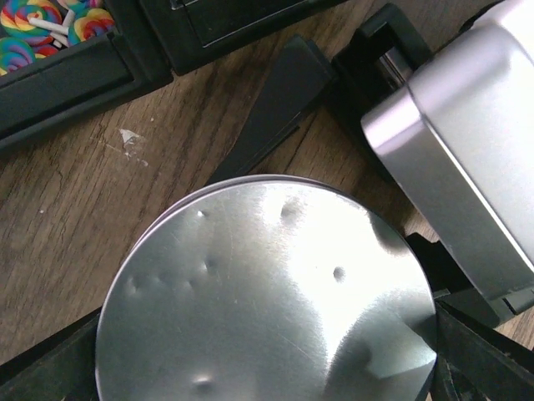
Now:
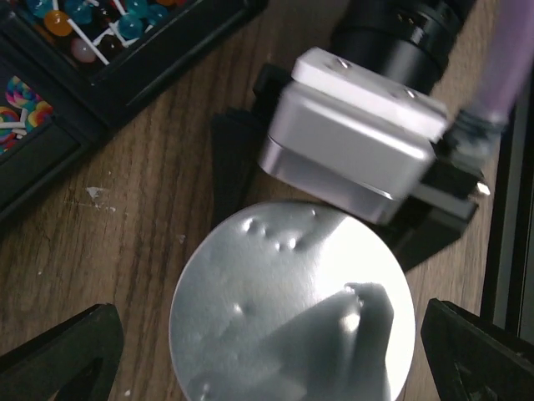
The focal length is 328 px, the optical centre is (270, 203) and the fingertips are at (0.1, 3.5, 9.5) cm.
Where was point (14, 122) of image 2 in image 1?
[56, 24]
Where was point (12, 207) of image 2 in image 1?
[36, 128]
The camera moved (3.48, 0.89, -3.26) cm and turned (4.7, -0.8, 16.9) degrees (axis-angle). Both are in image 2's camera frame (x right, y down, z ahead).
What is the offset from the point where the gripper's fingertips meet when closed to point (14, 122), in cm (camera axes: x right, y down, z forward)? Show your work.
In image 1: (56, 24)
Lens distortion: small
Corrected for the turn = (56, 24) rotated by (-4.7, 0.8, -16.9) degrees = (32, 124)
Disparity in x = 32 - 14 = 18 px
Pixels from centre = 32 - 270 = -238 px
Depth = (focal length * move right - pixels from centre * move ahead) / disparity = (328 * 3.48 - (-238) * (-3.26)) / 18 = (1141.44 - 775.88) / 18 = 365.56 / 18 = 20.3 cm
Right of the camera ~ -16.1 cm
Down from the camera ~ -5.1 cm
Offset = (right, down, depth) - fingertips = (-16.1, -5.1, 20.3) - (0.1, 3.5, 9.5) = (-16.2, -8.6, 10.8) cm
Would the fingertips close on that exact spot? no
